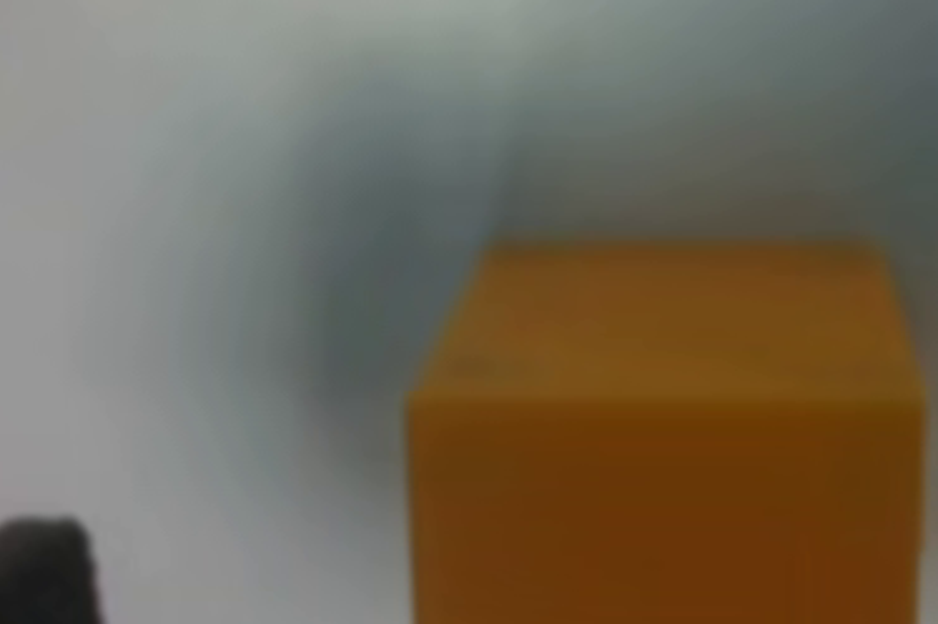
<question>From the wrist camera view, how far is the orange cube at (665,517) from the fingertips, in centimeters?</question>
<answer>about 0.8 centimeters</answer>
